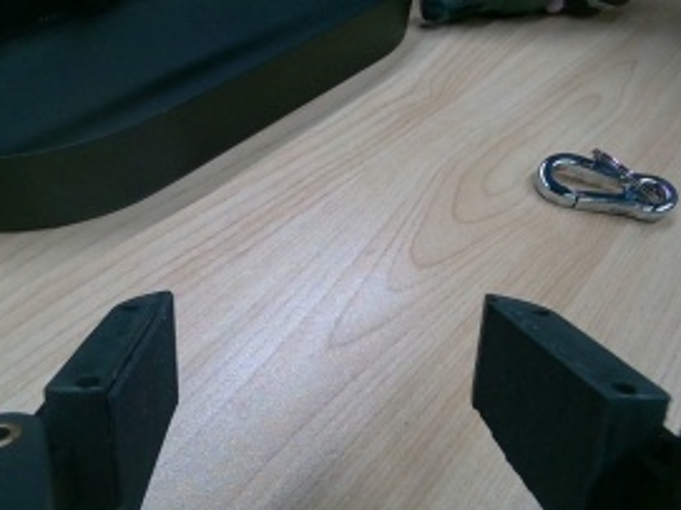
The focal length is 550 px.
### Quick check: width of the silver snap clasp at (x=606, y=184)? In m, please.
0.021 metres

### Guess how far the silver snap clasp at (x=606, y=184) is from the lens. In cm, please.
20.5 centimetres

